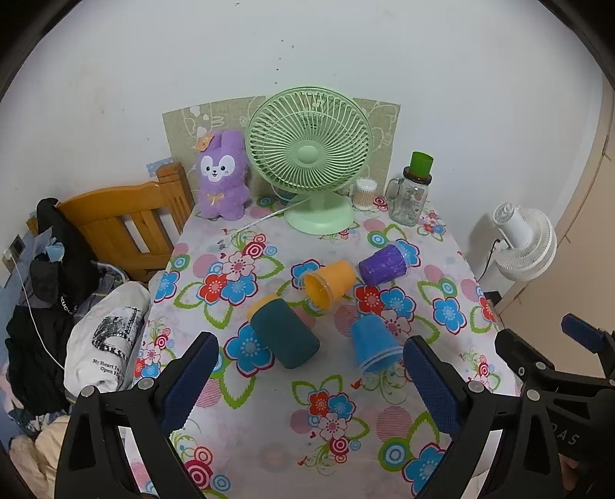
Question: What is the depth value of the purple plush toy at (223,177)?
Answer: 19.9 inches.

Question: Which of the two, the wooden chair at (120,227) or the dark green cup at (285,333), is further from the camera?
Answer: The wooden chair.

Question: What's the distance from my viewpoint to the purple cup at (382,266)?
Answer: 16.4 inches.

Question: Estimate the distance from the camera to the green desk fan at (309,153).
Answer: 14.0 inches.

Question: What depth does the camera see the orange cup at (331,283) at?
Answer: 14.7 inches.

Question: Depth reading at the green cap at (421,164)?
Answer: 18.3 inches.

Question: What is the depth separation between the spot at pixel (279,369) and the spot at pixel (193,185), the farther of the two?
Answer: 10.2 inches.

